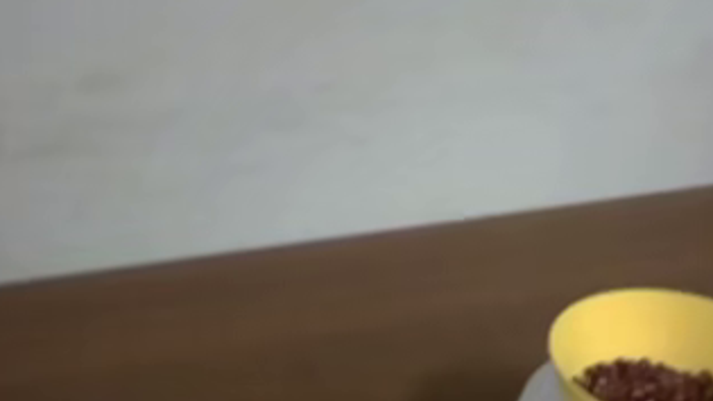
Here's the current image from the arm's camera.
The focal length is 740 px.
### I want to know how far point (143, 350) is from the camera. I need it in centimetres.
53.7 cm

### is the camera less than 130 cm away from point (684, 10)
Yes

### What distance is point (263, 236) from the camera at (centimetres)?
67.8 cm

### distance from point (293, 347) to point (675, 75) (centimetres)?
45.0 cm

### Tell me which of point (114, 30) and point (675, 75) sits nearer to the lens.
Point (114, 30)

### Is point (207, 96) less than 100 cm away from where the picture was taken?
Yes

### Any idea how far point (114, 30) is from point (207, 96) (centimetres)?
9.1 cm

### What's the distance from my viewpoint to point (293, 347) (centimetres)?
53.5 cm

